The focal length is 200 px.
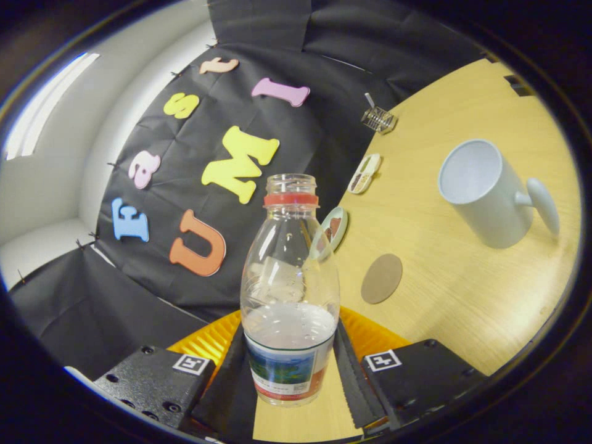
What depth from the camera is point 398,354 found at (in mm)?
61

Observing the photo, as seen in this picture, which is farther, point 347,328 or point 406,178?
point 406,178

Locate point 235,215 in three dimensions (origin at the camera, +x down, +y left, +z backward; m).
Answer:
(-0.033, 0.255, -0.832)

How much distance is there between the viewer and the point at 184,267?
0.86 metres

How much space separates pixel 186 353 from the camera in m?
0.07

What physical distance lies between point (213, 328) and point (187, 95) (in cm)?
122.8

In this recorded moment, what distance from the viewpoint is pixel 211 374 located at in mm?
56

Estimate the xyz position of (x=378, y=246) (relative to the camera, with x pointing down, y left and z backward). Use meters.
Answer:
(0.052, -0.155, -0.356)

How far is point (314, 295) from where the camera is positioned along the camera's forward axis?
0.307ft

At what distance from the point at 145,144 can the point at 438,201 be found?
1267 millimetres

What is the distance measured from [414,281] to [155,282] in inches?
45.42

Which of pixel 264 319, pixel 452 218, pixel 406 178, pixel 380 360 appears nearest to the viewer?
pixel 380 360

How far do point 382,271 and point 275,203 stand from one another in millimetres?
269

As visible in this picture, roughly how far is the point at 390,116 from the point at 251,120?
0.59 metres

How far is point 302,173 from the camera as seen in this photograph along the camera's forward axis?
0.80m

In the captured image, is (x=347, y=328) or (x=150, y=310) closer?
(x=347, y=328)

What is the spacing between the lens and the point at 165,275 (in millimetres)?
860

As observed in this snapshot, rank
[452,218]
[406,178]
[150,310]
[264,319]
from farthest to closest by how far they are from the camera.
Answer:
1. [150,310]
2. [406,178]
3. [452,218]
4. [264,319]

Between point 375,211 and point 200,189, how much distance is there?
0.74 m

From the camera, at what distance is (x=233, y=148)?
0.81 meters

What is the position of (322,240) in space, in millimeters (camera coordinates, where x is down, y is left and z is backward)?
(11, -14, -105)

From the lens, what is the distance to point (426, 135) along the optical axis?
359mm

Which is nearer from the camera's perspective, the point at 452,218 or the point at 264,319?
the point at 264,319
